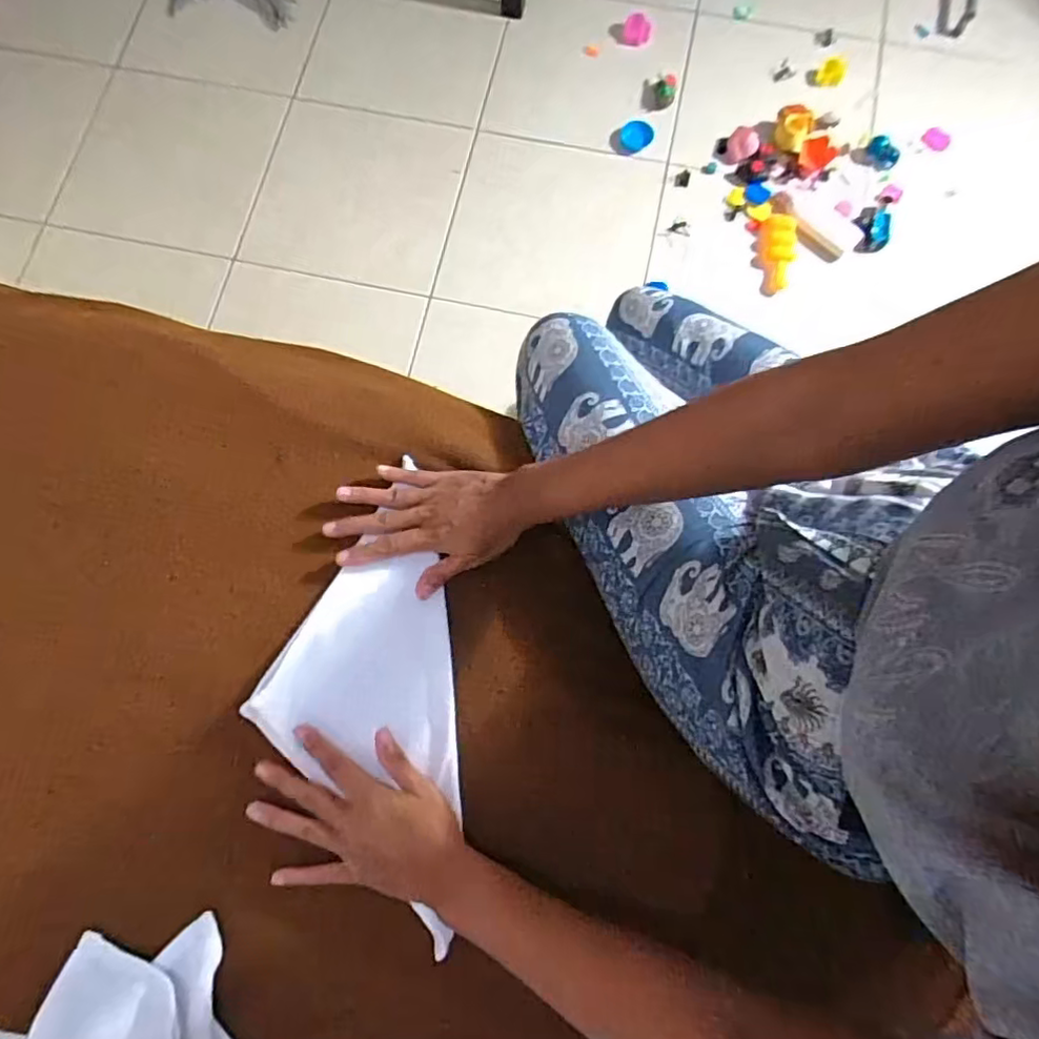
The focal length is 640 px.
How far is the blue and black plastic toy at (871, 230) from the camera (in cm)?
130.9
